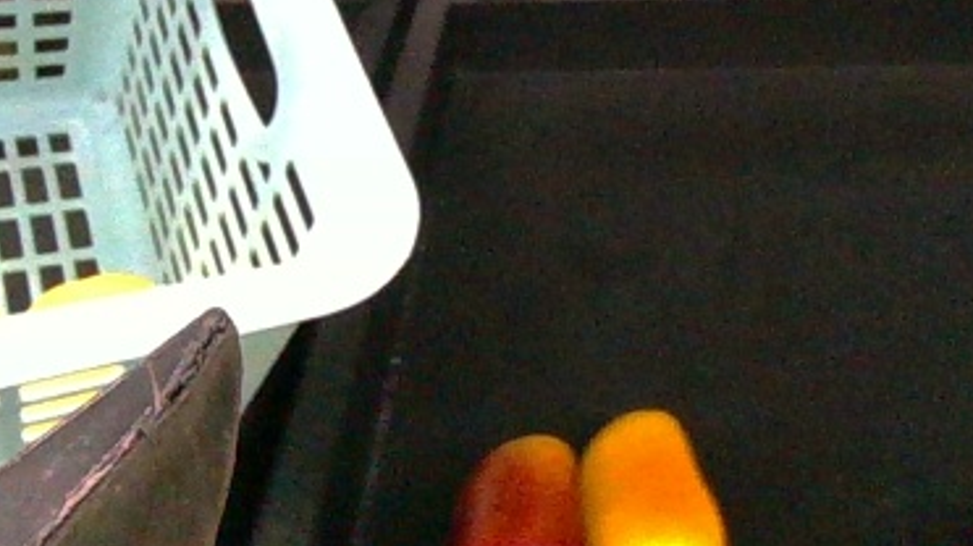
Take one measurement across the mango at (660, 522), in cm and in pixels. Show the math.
Real size ≈ 6.6 cm
Endpoints: (585, 535), (719, 513)
Apparent size = √((719 − 585)² + (535 − 513)²) = 136 px
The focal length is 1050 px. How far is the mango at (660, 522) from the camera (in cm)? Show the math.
Distance from the camera = focal length × real size / apparent size = 1050 × 6.6 / 136 = 51.0 cm
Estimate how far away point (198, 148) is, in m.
0.400
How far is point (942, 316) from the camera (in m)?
0.673
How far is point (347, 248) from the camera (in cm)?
27.2
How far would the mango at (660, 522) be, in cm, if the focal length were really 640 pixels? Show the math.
Distance from the camera = focal length × real size / apparent size = 640 × 6.6 / 136 = 31.1 cm
